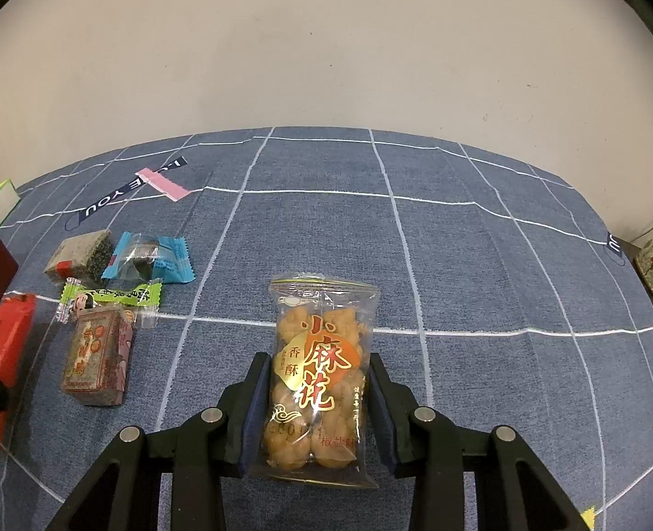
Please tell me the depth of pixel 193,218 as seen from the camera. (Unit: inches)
7.9 in
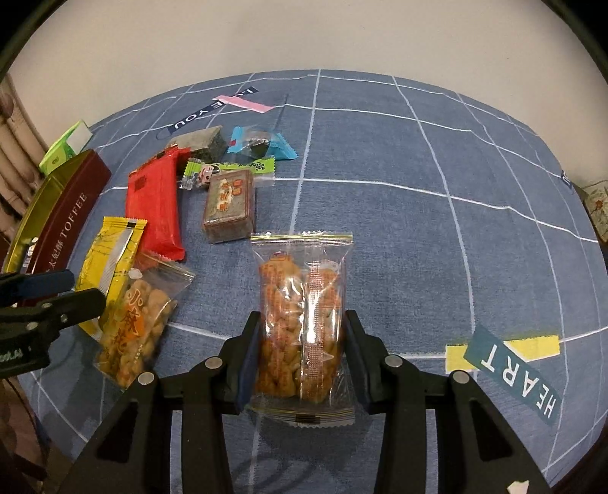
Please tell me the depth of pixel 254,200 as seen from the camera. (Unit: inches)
6.2 in
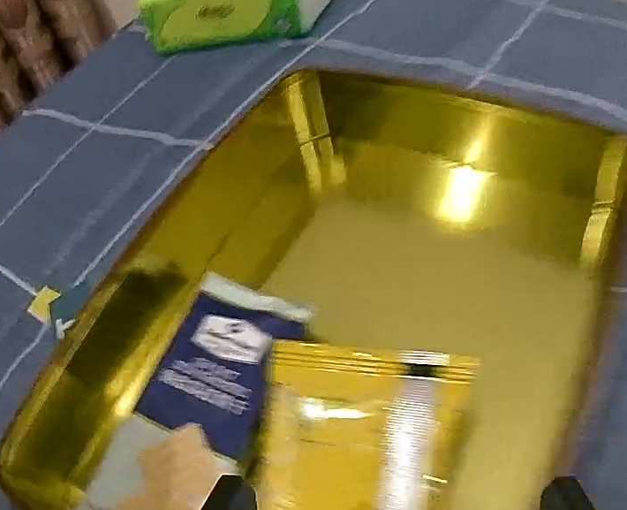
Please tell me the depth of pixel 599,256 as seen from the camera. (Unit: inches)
8.6 in
